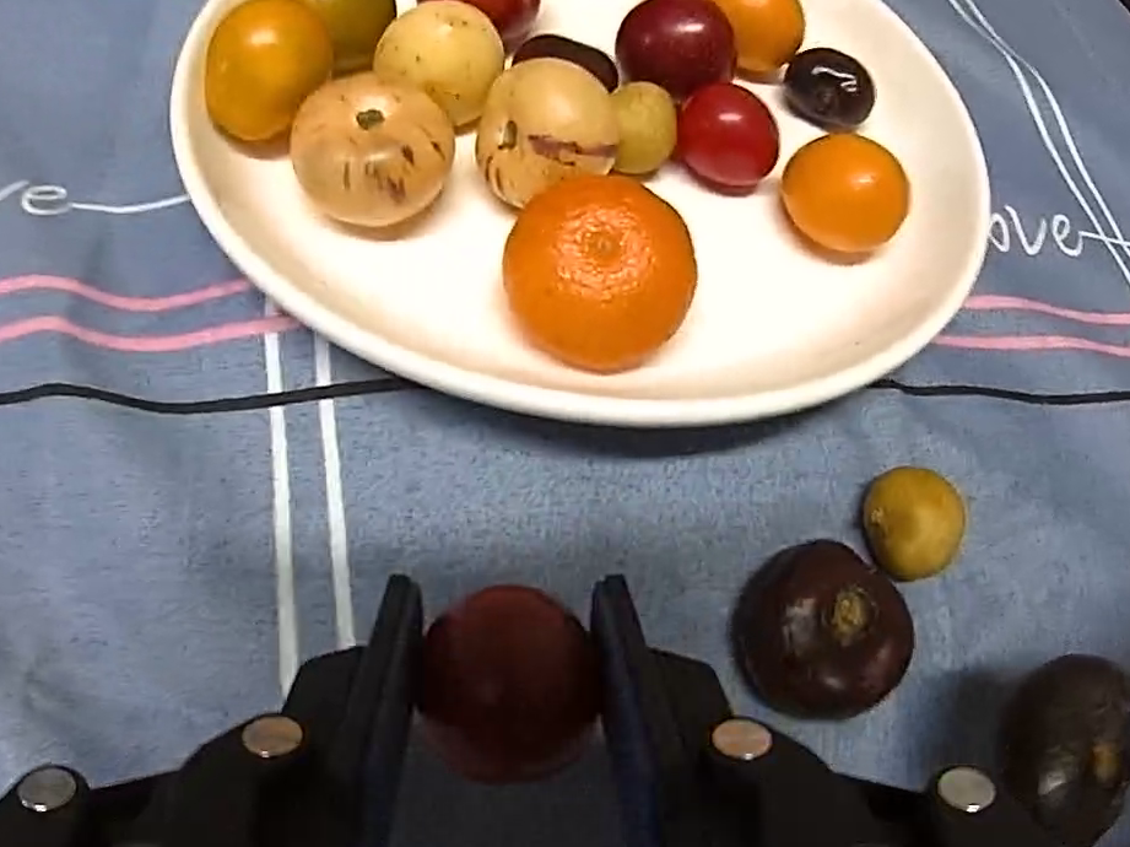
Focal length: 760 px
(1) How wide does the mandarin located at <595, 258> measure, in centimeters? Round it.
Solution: Just about 4 cm.
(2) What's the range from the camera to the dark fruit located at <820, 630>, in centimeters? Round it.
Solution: 15 cm, roughly.
